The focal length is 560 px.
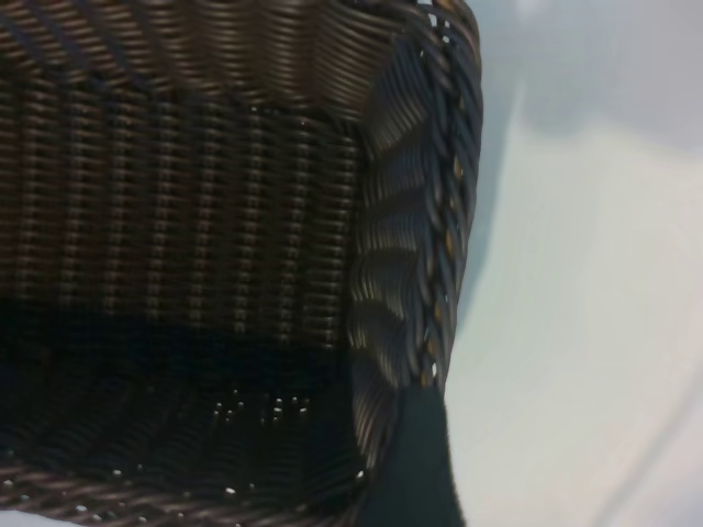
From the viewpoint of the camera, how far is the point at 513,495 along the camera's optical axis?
0.285 m

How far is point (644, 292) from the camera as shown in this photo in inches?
10.93

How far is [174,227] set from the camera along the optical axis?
271mm

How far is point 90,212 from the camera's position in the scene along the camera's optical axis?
10.63 inches

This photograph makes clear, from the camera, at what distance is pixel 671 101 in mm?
274

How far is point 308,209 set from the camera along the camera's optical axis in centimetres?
26.2

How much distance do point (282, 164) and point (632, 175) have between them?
0.169m

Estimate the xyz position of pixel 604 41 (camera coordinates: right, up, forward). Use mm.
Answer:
(120, 102, 275)

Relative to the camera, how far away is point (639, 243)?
0.277 metres

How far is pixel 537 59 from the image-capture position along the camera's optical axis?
0.279 metres

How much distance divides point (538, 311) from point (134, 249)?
0.648ft

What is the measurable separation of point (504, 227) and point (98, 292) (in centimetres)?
19.6

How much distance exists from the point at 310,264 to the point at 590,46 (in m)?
0.171

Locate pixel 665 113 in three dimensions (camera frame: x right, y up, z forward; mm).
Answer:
(149, 66, 274)

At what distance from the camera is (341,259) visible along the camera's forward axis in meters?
0.260

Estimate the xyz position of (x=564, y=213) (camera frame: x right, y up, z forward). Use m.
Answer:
(0.103, 0.019, 0.280)

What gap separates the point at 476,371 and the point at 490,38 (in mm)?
165
